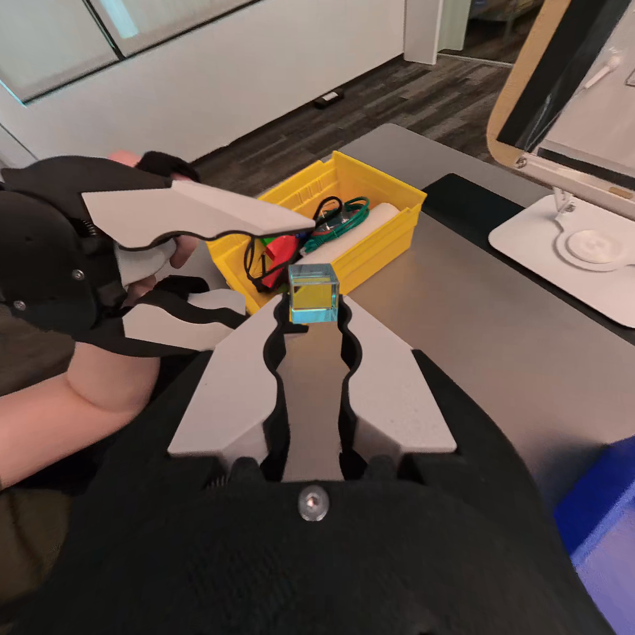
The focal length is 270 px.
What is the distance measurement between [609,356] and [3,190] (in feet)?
1.732

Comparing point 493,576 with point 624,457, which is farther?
point 624,457

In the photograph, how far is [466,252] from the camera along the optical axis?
431mm

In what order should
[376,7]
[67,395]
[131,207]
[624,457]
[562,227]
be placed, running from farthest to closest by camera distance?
[376,7] → [562,227] → [67,395] → [624,457] → [131,207]

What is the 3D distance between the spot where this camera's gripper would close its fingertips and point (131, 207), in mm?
95

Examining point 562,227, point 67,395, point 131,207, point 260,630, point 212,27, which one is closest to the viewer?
point 260,630

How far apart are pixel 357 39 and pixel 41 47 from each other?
239.2 cm

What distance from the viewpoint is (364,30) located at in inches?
95.50

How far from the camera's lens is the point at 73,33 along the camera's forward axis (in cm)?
169.1

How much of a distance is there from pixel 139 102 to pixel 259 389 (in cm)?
284.8

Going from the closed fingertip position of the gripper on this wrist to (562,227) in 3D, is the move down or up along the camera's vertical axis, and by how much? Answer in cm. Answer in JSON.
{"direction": "up", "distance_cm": 12.6}

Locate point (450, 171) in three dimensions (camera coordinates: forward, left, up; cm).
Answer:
(54.0, -26.9, 29.6)

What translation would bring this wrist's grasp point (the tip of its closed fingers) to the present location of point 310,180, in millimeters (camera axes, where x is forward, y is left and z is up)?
(333, 11, 237)

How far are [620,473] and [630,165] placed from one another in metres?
0.272

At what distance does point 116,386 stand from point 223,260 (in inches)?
9.92

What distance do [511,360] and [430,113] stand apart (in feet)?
8.163

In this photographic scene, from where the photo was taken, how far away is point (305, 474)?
315 millimetres

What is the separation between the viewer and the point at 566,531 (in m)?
0.203

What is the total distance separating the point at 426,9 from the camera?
233.3 cm

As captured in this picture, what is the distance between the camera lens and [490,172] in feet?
1.694

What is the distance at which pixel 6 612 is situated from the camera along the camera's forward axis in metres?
0.248

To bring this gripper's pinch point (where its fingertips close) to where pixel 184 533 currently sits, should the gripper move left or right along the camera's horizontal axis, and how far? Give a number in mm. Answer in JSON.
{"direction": "left", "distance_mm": 22}

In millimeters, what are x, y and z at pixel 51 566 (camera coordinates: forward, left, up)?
(289, 288, -270)

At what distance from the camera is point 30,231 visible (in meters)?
0.122

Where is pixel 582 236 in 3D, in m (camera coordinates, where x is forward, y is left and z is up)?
(0.387, -0.385, 0.118)

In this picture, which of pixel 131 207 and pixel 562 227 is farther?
pixel 562 227

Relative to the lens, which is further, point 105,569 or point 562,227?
point 562,227
